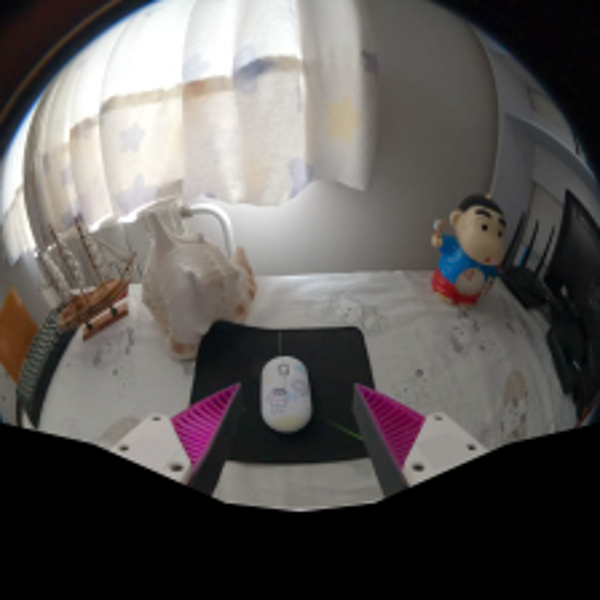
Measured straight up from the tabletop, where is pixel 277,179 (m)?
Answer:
Its height is 0.161 meters.
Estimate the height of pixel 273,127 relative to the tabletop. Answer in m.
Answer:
Its height is 0.269 meters.
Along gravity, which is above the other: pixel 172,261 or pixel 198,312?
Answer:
It's pixel 172,261.
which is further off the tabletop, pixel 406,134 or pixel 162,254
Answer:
Pixel 406,134 is higher.
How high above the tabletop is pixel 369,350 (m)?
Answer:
Its height is 0.000 meters.
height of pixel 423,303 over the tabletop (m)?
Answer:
It's 0.000 meters up.
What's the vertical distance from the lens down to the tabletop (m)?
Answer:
The camera is at 0.286 meters.
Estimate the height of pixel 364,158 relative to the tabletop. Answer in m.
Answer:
Its height is 0.205 meters.
